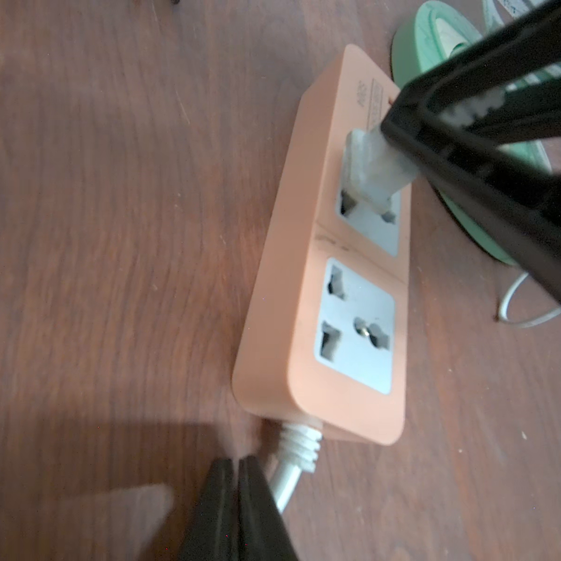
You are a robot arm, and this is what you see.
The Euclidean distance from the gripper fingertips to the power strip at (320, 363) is 4 cm.
